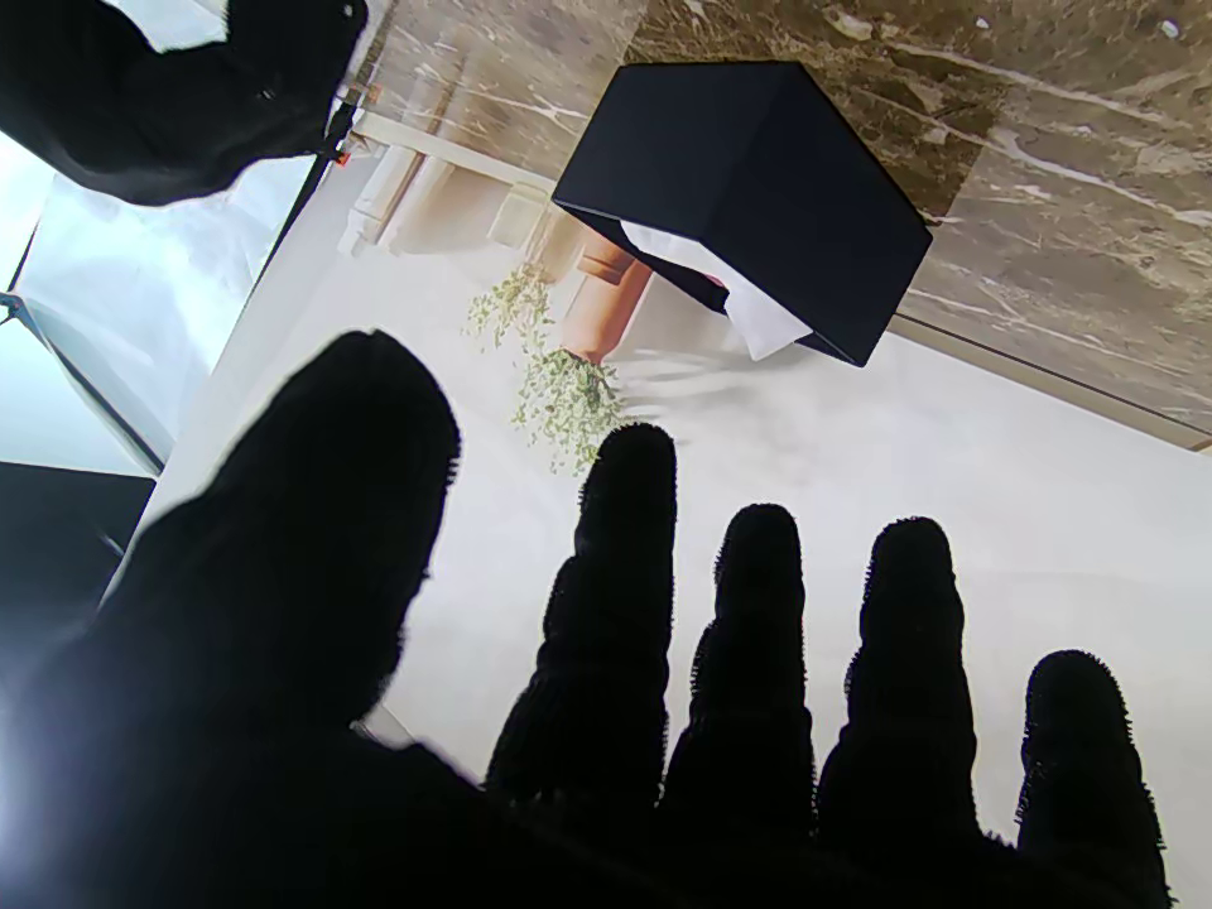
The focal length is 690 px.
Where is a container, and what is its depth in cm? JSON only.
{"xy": [753, 190], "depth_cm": 26.2}
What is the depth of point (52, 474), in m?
2.52
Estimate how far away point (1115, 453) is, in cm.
52.2
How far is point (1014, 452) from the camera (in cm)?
55.6
